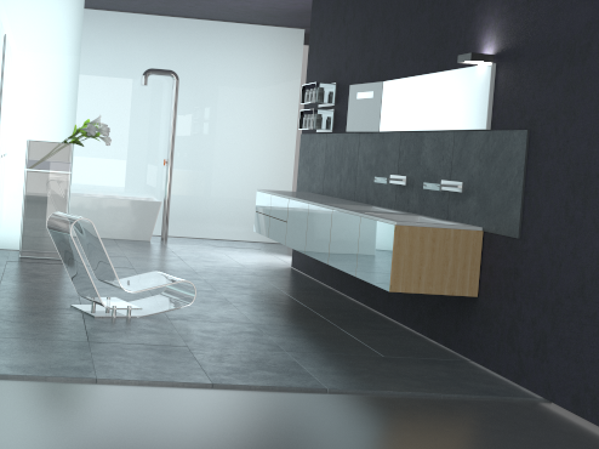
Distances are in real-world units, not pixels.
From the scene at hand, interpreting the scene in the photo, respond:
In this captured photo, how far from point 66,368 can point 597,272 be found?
11.5 ft

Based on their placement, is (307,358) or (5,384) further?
(307,358)

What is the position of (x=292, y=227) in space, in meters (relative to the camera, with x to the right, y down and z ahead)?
(-0.08, 0.03, 11.91)

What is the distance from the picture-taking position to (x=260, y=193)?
13.8 m

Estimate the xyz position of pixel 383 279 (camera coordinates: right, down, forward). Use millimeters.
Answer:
(670, 441, 8760)

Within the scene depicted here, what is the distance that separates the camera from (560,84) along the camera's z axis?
7647 mm

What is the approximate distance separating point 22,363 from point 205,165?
37.8ft

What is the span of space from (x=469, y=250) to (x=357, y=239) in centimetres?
117

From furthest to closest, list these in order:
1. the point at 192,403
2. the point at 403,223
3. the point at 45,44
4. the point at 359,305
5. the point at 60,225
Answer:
1. the point at 45,44
2. the point at 359,305
3. the point at 60,225
4. the point at 403,223
5. the point at 192,403

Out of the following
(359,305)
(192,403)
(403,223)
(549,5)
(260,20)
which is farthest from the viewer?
(260,20)

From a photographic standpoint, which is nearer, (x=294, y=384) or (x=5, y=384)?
(x=5, y=384)

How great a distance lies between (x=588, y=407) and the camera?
7.04 metres

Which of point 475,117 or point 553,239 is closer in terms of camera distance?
point 553,239

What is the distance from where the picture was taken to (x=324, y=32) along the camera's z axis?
14.1 m

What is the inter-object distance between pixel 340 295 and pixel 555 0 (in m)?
5.36

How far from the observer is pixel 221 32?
18.4 m

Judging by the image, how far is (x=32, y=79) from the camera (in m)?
14.0

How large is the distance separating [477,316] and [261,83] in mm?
10546

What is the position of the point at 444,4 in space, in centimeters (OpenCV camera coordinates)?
(131, -201, 992)

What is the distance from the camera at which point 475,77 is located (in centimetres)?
901

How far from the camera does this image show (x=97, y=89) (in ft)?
59.0

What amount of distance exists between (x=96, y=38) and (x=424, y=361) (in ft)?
36.3

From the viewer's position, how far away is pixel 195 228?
18569mm
